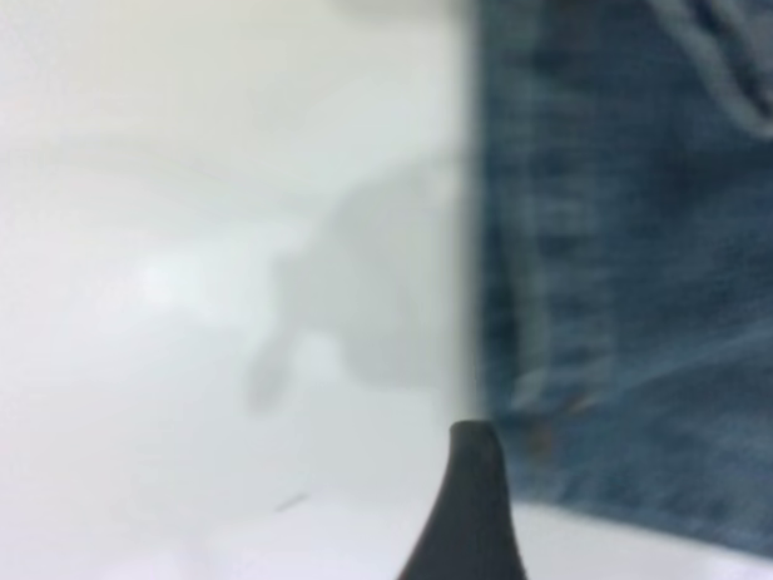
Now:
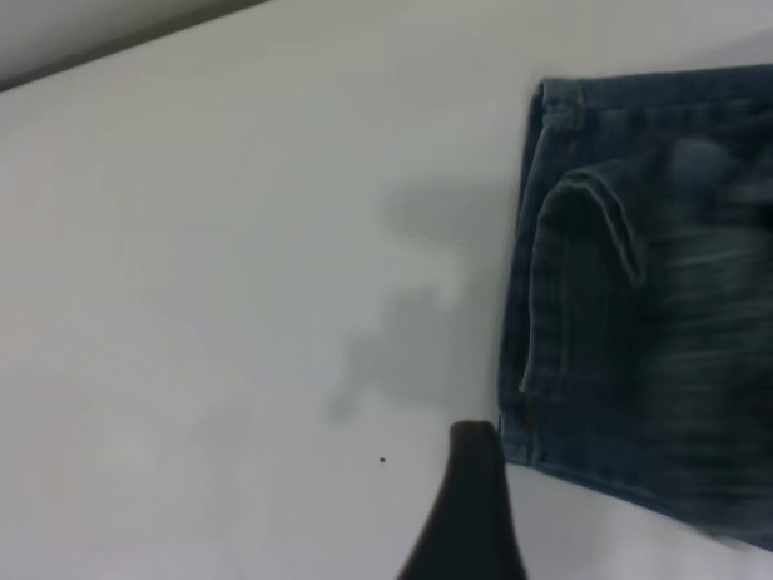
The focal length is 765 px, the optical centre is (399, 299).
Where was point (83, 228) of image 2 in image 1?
out of view
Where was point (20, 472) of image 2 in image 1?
out of view
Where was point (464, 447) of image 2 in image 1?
on the gripper
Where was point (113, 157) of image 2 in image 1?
out of view
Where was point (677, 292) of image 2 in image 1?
out of view
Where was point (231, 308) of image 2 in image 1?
out of view
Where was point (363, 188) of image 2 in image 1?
out of view
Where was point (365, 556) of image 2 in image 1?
out of view
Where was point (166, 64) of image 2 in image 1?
out of view
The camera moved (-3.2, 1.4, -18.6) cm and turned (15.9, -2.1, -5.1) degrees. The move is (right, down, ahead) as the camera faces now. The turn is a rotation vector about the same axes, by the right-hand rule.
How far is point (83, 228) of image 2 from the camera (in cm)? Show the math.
Same point in image 1: out of view, so can't triangulate
Depth ≈ 39.8 cm
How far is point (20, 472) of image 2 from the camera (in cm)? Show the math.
Same point in image 1: out of view, so can't triangulate
Depth ≈ 38.7 cm
